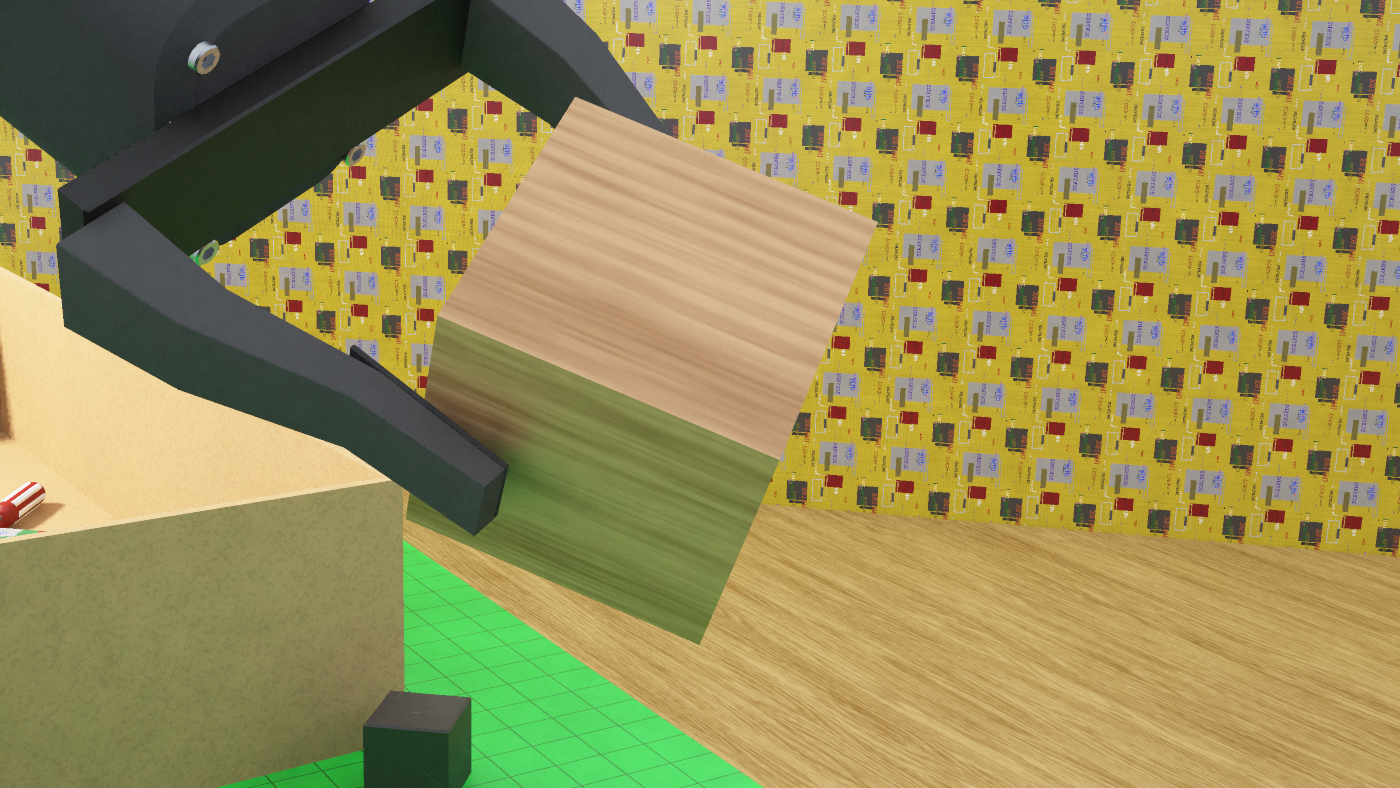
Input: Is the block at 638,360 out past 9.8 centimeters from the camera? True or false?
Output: true
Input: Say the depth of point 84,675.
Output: The camera is 68.5 centimeters from point 84,675.
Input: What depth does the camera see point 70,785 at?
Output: I'd estimate 69.1 centimeters.
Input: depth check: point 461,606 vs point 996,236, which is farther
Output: My answer is point 996,236.
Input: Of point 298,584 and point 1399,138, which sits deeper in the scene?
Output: Point 1399,138 is farther.
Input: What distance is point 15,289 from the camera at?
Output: 116.9 centimeters from the camera.
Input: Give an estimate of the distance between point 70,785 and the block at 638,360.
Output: It's about 54.1 centimeters.
